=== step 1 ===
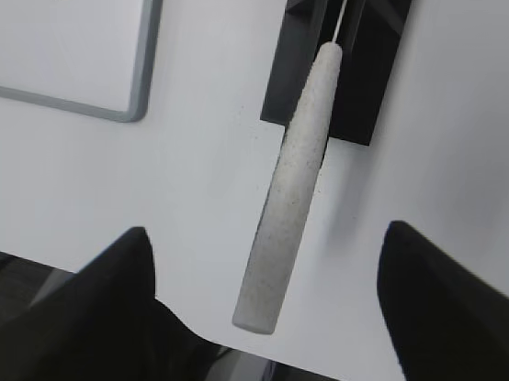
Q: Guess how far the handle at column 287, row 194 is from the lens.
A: 0.18m
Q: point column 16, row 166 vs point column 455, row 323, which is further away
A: point column 16, row 166
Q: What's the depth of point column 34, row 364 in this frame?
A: 0.07m
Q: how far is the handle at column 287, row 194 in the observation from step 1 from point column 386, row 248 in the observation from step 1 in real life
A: 0.07m
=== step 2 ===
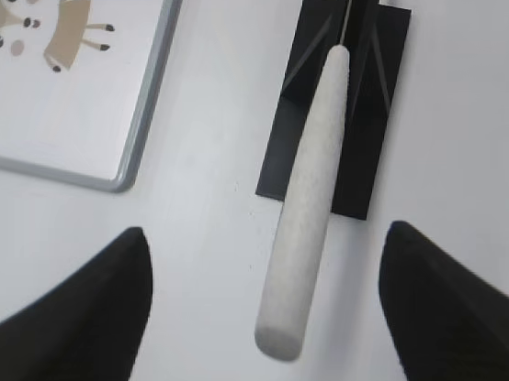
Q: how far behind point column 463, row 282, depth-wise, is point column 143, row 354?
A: 0.23m
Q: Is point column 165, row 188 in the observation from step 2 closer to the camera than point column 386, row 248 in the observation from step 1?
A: no
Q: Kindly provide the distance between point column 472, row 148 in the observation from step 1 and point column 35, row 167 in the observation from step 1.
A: 0.32m
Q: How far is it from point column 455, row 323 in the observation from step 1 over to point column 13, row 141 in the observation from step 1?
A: 0.36m
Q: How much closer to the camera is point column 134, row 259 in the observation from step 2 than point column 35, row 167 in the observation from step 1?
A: 0.25m
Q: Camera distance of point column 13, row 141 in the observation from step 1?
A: 0.36m
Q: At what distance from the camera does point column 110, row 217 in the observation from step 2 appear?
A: 0.33m
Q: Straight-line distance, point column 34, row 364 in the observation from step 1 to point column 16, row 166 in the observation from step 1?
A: 0.34m
